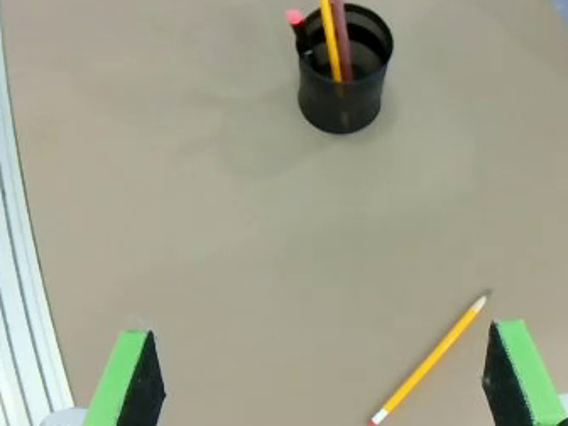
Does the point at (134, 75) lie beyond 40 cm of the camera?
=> yes
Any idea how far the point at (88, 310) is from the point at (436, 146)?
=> roughly 36.0 cm
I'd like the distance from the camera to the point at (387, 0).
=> roughly 63.1 cm
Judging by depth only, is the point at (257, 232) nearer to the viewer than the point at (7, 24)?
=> yes
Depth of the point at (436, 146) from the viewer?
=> roughly 57.5 cm
